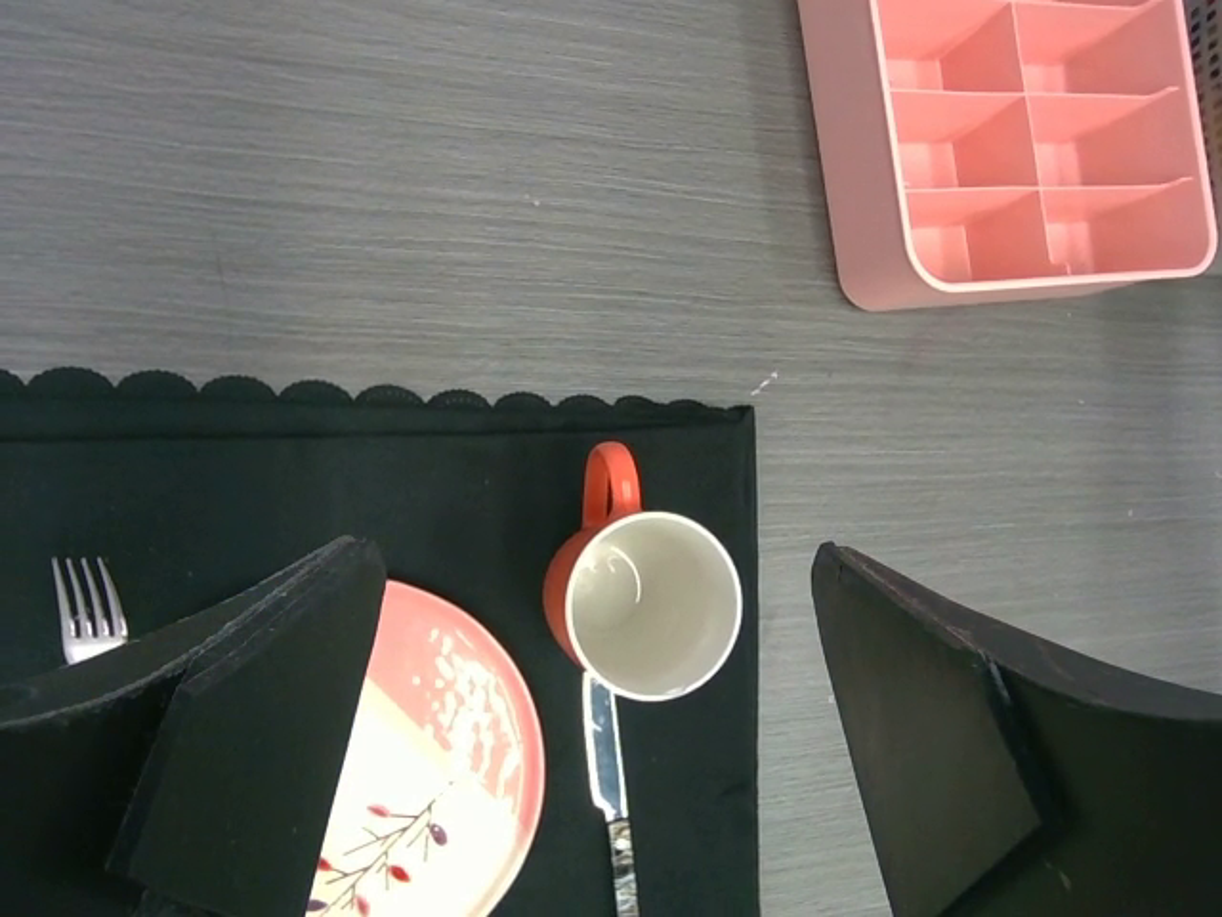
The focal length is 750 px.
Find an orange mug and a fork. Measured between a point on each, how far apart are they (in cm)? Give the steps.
Orange mug: pixel (642, 591), depth ≈ 41.8 cm
Fork: pixel (90, 619), depth ≈ 35.3 cm
Gap across the image ≈ 26.5 cm
Depth gap = 41.8 − 35.3 = 6.5 cm
Distance = √(gap across the image² + depth gap²) = √(26.5² + 6.5²) = 27.3 cm
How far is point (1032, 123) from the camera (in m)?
0.456
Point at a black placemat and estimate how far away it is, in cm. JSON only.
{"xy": [201, 491], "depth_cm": 37.3}
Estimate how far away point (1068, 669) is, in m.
0.081
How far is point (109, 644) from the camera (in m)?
0.355
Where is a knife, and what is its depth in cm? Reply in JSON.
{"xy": [604, 759], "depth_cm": 42.0}
